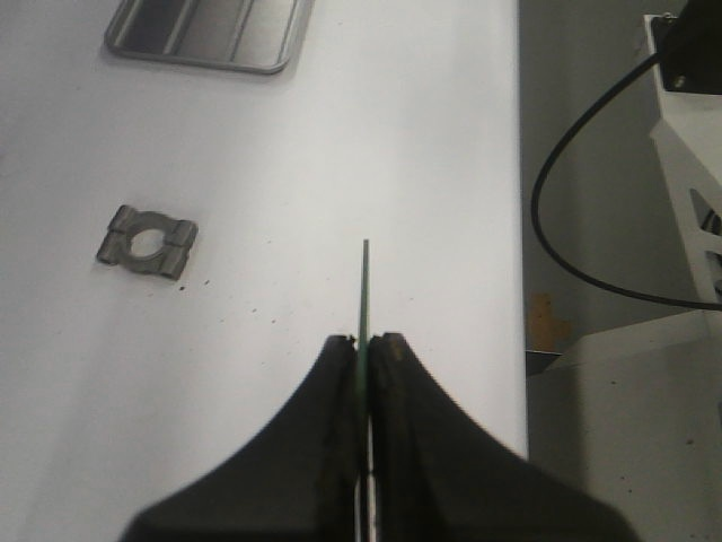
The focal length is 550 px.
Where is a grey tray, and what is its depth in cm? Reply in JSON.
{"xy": [227, 34], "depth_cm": 45.2}
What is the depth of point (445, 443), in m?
0.072
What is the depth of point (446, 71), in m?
0.443
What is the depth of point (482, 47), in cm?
45.6
